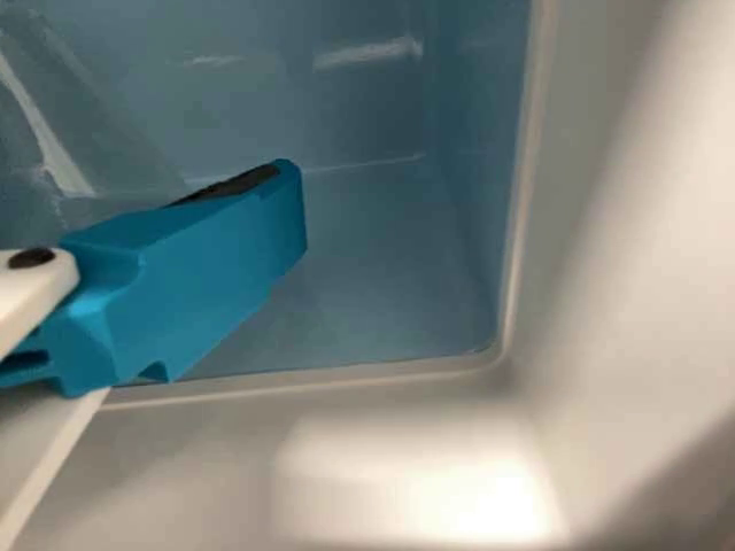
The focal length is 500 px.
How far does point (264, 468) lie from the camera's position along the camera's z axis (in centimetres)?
14.5

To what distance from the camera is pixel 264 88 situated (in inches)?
8.83

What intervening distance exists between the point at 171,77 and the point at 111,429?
14.8 cm

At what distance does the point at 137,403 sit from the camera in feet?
0.540

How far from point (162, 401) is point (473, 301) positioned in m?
0.110

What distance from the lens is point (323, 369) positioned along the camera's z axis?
0.539ft

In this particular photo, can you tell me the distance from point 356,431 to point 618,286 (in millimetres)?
91

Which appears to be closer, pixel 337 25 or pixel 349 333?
pixel 349 333

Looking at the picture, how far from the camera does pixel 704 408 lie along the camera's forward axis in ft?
0.217

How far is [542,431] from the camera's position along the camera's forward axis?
134mm

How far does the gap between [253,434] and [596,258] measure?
0.110 m

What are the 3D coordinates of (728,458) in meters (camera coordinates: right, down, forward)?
(0.045, 0.023, 0.062)

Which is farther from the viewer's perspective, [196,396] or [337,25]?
[337,25]

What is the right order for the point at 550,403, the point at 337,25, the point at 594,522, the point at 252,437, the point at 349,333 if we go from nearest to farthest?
the point at 594,522, the point at 550,403, the point at 252,437, the point at 349,333, the point at 337,25

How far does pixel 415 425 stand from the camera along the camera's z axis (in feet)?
0.493

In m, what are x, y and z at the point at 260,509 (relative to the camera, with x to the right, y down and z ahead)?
(-0.028, 0.063, 0.137)

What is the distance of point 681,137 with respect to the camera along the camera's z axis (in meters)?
0.066

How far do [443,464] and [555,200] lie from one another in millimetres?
79

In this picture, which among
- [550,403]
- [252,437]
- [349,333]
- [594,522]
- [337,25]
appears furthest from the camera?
[337,25]

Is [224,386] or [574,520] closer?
[574,520]

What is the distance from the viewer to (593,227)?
0.306 feet

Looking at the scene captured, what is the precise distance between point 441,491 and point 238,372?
7.5cm

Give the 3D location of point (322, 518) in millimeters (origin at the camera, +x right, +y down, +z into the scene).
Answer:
(-11, 64, 134)
